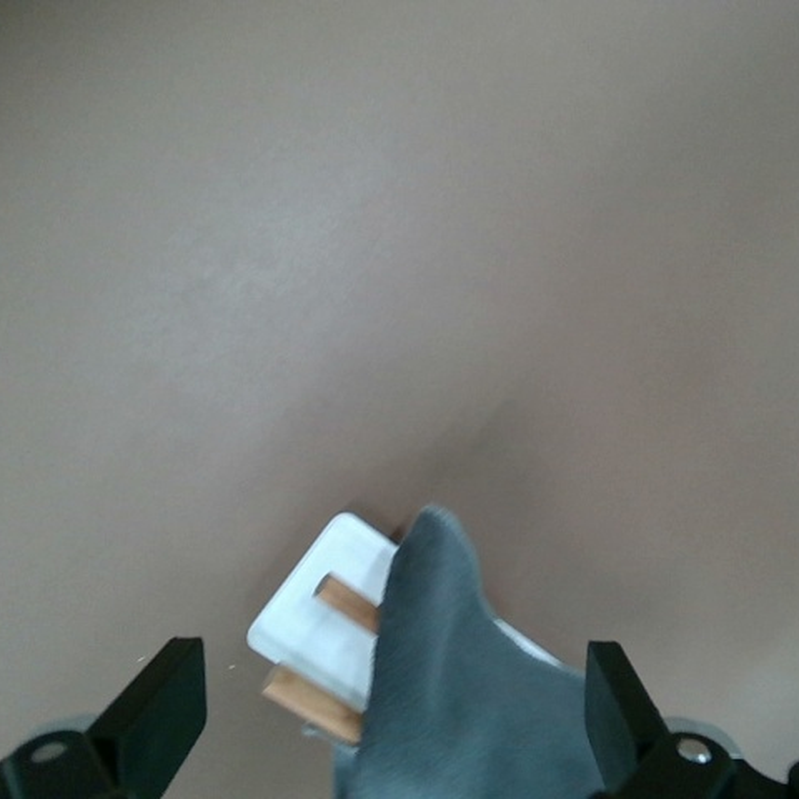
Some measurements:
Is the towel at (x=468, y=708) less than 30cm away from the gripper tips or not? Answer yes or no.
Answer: Yes
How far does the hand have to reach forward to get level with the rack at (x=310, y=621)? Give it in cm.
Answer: 24.8cm in the pointing direction.
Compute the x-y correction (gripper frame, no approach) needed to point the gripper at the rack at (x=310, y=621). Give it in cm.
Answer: The sideways and vertical offset from the gripper's axis to the rack at (x=310, y=621) is 7.4cm to the left and 10.0cm down.
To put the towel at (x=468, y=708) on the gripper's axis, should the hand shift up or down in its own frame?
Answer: To aim directly at the towel at (x=468, y=708), the end effector must shift, in its own frame, down.
